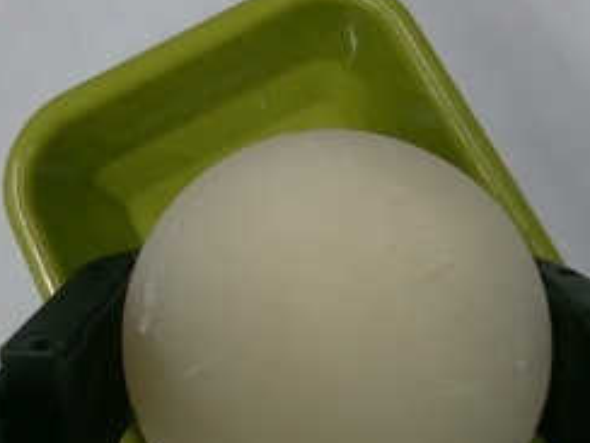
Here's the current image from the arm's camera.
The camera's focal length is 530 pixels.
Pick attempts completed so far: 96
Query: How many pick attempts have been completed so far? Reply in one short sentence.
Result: So far, 96 pick attempts have been completed.
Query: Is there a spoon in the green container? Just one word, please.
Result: No
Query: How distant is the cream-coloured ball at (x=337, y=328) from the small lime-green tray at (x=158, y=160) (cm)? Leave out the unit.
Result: 7.7
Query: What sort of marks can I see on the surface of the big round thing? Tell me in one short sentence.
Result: It has a few faint, pale scratch-like streaks on its surface.
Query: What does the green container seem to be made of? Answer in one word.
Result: Plastic
